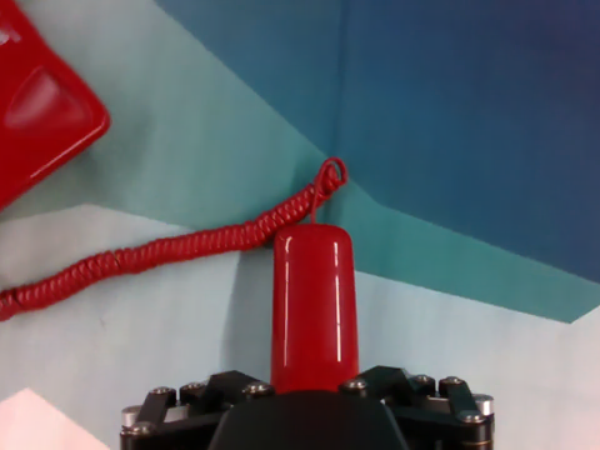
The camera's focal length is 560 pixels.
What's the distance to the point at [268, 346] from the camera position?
Approx. 33.1 centimetres.

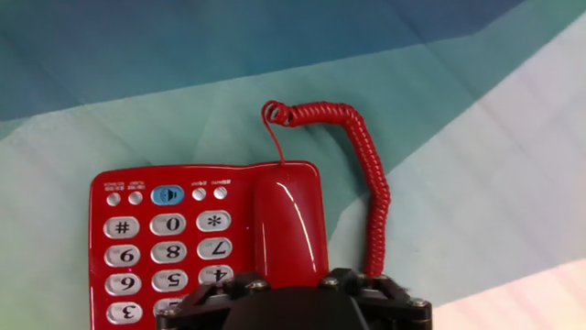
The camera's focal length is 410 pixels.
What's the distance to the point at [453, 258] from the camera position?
Approx. 33.3 centimetres.

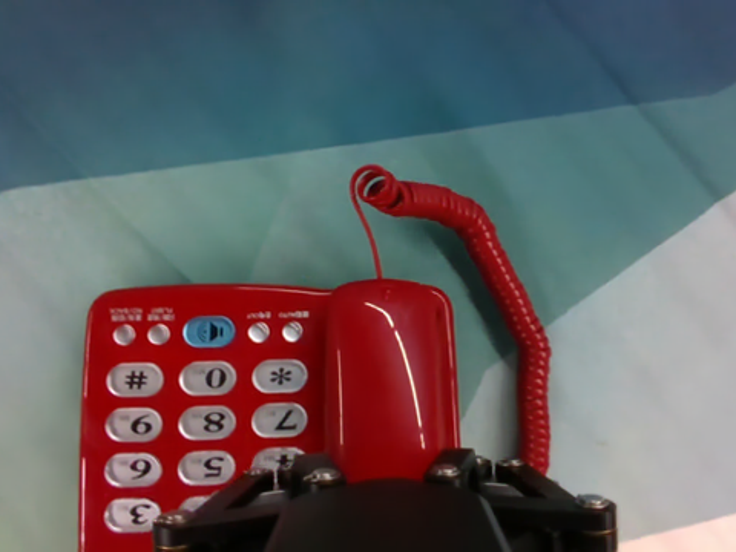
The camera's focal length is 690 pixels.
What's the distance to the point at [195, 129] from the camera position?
Approx. 31.8 centimetres.

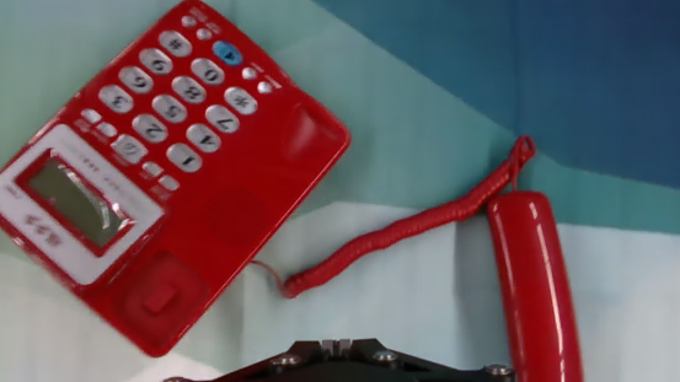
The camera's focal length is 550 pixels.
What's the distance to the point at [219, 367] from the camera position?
Approx. 40.8 centimetres.

